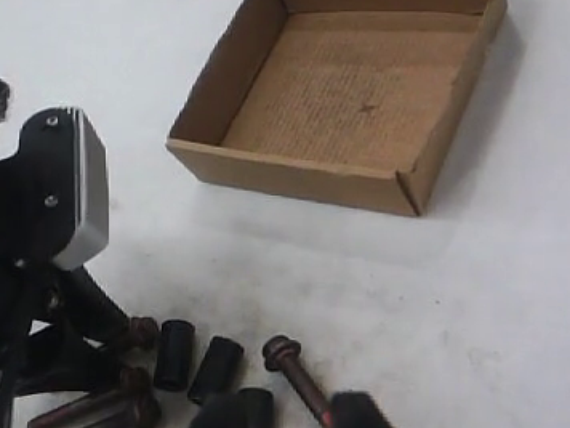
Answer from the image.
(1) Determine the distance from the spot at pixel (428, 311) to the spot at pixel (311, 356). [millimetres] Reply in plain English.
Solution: The straight-line distance between the spot at pixel (428, 311) and the spot at pixel (311, 356) is 62 mm.
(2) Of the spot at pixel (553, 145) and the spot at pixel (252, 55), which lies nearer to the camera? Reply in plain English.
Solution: Between the spot at pixel (252, 55) and the spot at pixel (553, 145), the nearer to the camera turns out to be the spot at pixel (553, 145).
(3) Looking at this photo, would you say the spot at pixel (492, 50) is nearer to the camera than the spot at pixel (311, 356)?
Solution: No.
